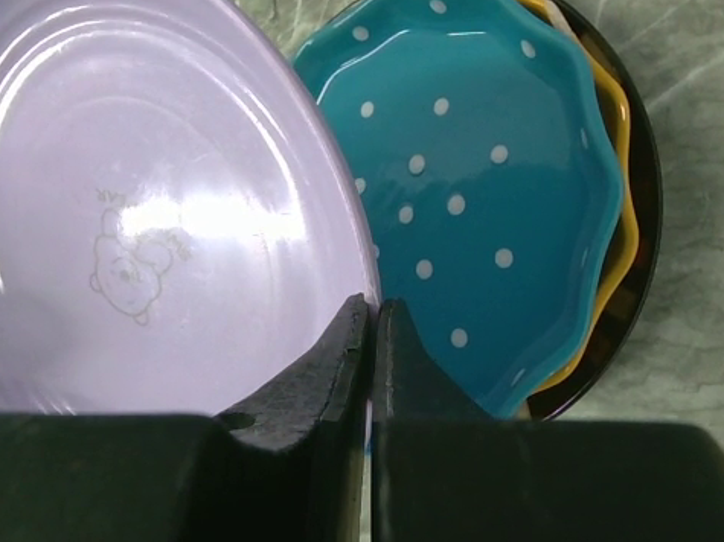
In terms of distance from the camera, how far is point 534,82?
0.729 feet

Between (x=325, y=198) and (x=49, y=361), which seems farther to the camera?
(x=49, y=361)

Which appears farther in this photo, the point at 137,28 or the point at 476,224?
the point at 476,224

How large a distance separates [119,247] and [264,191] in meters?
0.06

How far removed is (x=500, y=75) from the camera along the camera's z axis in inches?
9.13

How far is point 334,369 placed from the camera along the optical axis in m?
0.10

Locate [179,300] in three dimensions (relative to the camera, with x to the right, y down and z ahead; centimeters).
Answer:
(-5.8, 0.9, 19.6)

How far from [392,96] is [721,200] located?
0.477 ft

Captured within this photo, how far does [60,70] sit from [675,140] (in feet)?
0.76

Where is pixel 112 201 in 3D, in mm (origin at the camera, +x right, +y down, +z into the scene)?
(-81, -23, 197)

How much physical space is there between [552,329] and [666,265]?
0.07 m

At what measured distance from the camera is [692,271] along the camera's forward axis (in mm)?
240

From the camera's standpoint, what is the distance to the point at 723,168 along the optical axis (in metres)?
0.23

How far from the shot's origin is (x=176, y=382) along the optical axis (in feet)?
0.67

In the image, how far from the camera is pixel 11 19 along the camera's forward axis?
0.591 feet

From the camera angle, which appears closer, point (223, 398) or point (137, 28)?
point (137, 28)

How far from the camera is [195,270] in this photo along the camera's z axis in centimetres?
19.0
